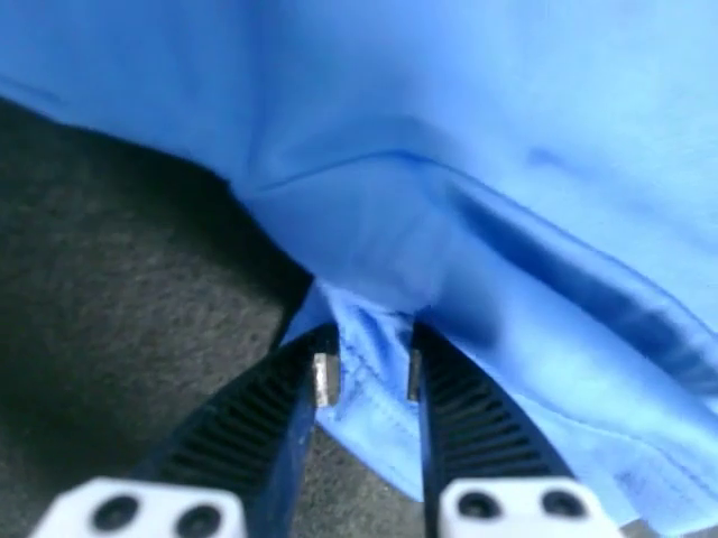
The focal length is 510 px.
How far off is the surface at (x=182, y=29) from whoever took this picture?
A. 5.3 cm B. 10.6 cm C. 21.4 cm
B
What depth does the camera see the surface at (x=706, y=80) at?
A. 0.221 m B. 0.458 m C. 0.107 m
C
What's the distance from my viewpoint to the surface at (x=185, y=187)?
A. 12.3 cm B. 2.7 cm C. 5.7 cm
A
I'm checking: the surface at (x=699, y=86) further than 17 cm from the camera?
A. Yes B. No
B
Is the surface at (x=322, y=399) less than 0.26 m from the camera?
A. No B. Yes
B
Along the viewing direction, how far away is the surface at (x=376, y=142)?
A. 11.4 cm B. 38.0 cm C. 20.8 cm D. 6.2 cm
A
